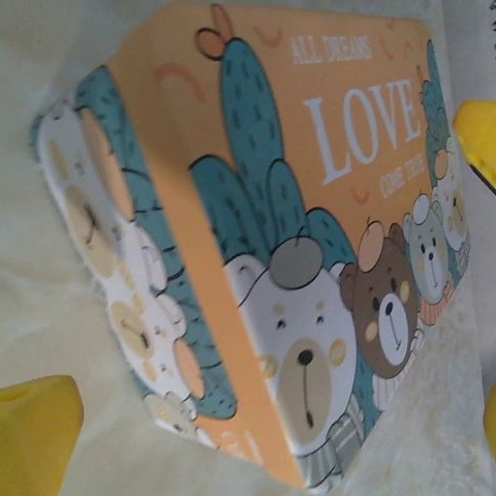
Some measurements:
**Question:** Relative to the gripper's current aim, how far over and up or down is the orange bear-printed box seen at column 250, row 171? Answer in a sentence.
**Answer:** Go 0.008 m to the left and 0.047 m up.

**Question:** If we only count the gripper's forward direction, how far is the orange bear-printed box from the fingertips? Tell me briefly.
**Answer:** About 0.025 m.

